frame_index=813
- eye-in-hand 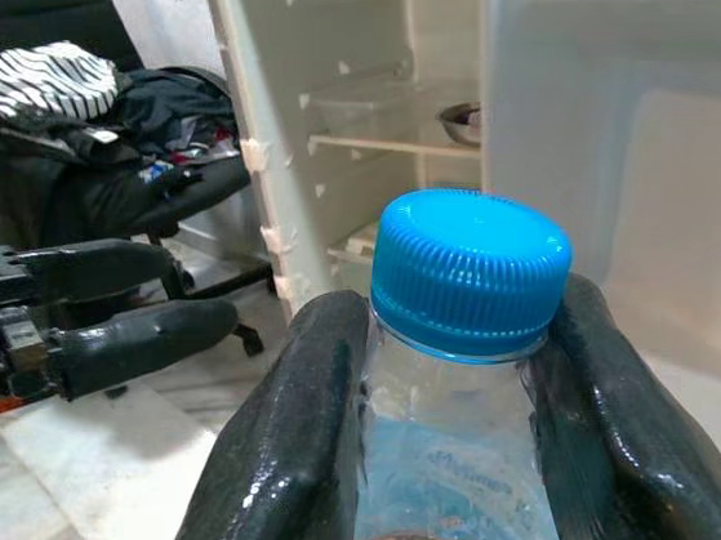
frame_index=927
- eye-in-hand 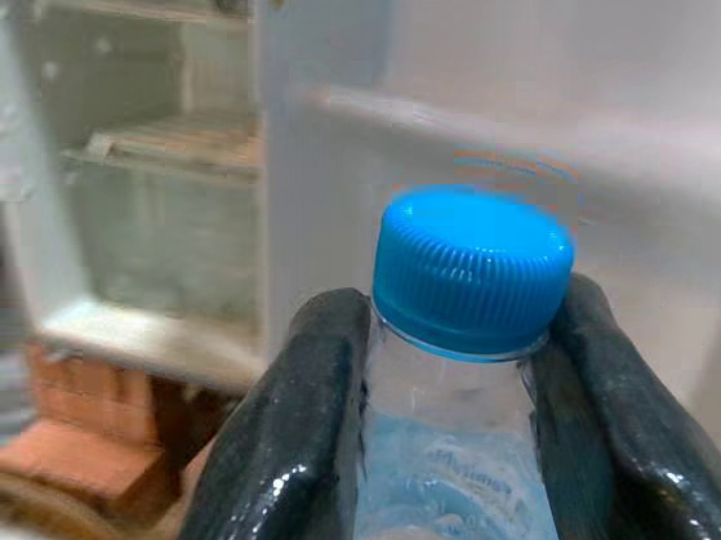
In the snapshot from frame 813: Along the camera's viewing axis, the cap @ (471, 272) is seven centimetres out.
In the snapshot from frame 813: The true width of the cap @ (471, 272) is three centimetres.
